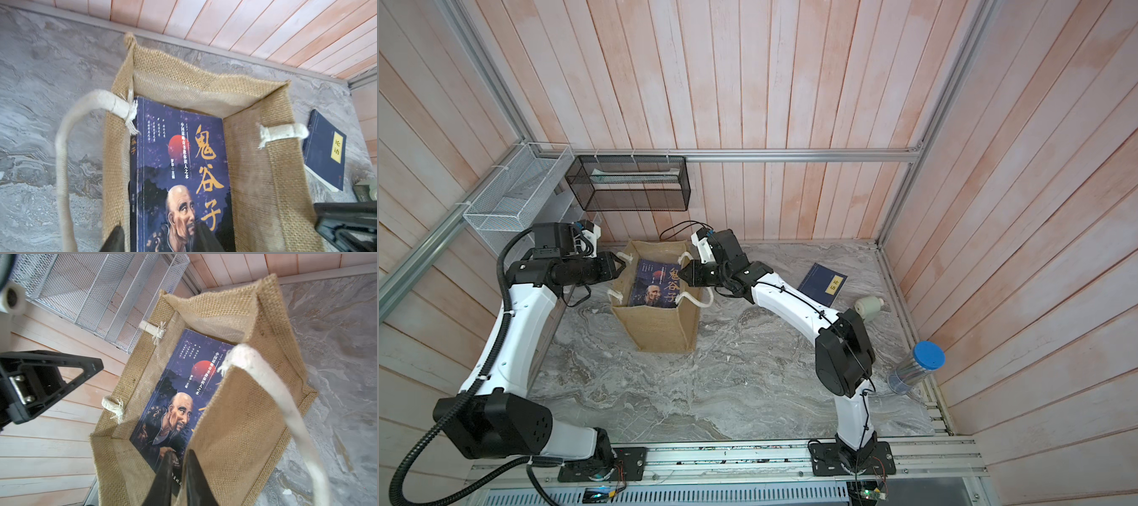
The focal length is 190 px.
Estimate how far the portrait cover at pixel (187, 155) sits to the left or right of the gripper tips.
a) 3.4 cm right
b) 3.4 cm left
a
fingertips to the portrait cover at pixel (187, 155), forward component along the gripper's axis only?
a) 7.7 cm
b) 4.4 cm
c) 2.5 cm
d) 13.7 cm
d
